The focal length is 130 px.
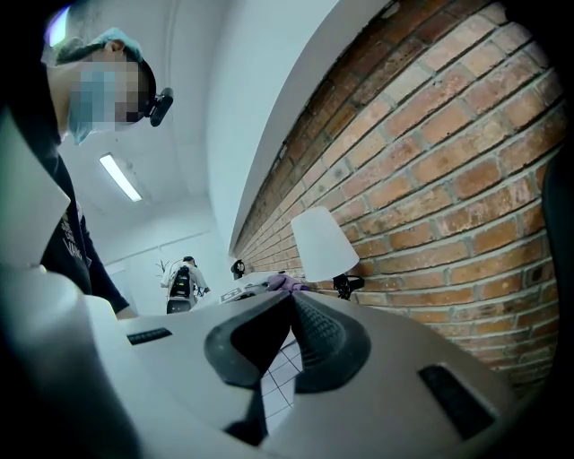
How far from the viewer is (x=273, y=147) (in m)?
0.471

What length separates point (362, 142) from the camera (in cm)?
28.2

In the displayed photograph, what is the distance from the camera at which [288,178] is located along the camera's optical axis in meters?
0.572

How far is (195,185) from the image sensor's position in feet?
8.448

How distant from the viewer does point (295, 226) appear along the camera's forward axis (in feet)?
1.226

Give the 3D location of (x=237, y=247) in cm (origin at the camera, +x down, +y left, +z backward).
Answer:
(39.5, 93.4, -230.4)

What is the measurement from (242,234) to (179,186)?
2122 mm

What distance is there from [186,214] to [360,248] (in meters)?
3.584

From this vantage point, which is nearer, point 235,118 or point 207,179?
point 235,118

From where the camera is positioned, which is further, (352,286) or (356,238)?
(356,238)

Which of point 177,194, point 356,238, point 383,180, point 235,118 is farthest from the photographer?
point 177,194

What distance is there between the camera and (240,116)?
1.592ft

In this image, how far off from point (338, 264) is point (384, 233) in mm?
150

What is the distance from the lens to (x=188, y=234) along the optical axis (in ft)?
8.775

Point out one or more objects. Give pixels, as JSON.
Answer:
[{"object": "cloth", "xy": [284, 283]}]

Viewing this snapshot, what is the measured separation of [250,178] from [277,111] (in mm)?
341

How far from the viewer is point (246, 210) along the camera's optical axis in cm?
96.6

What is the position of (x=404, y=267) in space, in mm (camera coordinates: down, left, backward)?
(107, -290, -276)
